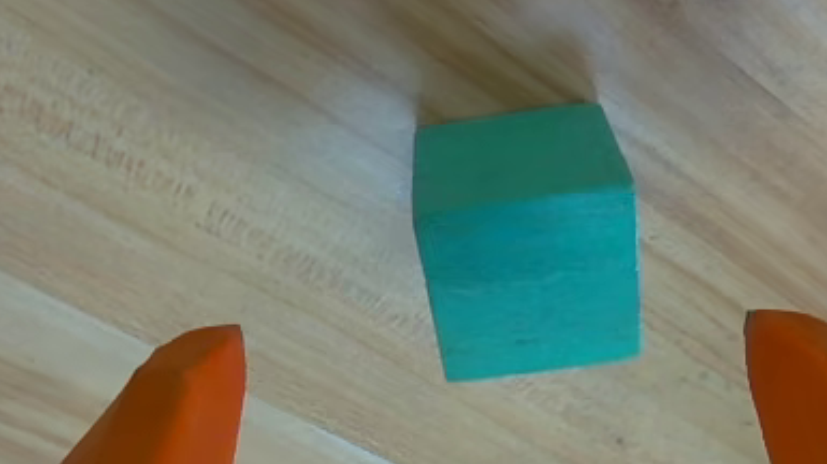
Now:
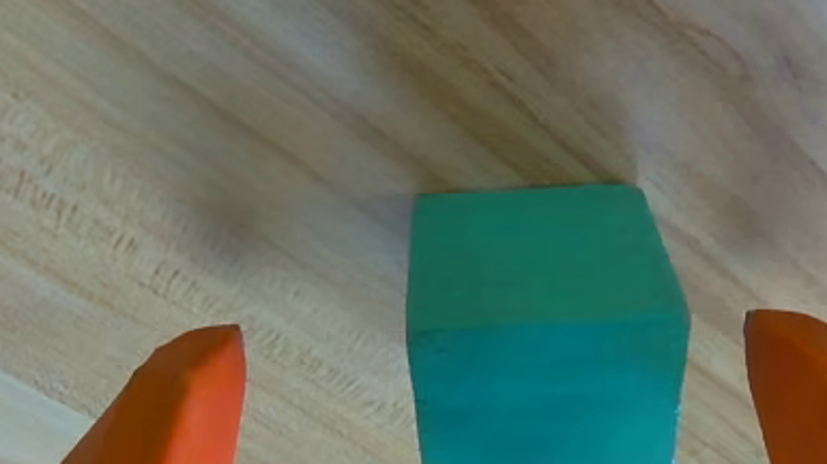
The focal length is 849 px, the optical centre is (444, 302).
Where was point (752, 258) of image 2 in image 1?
[703, 159]
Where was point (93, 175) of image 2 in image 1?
[155, 133]
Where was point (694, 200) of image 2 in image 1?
[647, 112]
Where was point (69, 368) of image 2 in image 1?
[142, 306]
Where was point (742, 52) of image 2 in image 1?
out of view
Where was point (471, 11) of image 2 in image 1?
out of view
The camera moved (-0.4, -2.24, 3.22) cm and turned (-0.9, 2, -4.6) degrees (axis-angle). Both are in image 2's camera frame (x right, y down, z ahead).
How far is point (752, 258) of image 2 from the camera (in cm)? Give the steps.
In image 1: (703, 159)
Lens distortion: small
Corrected for the turn = (703, 159) rotated by (0.9, -2, 4.6) degrees = (683, 167)
Shift in y = 167 - 258 = -91 px
Pixels from centre = 167 - 302 = -135 px
Depth = (focal length * move down - pixels from centre * move ahead) / shift = (849 * (-2.24) - (-135) * 3.22) / (-91) = (-1901.76 - (-434.7)) / (-91) = -1467.06 / (-91) = 16.1 cm
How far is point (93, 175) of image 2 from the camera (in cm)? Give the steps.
In image 1: (155, 133)
Lens distortion: small
Corrected for the turn = (155, 133) rotated by (0.9, -2, 4.6) degrees = (136, 93)
Shift in y = 93 - 175 = -82 px
Pixels from centre = 93 - 302 = -209 px
Depth = (focal length * move down - pixels from centre * move ahead) / shift = (849 * (-2.24) - (-209) * 3.22) / (-82) = (-1901.76 - (-672.98)) / (-82) = -1228.78 / (-82) = 15.0 cm
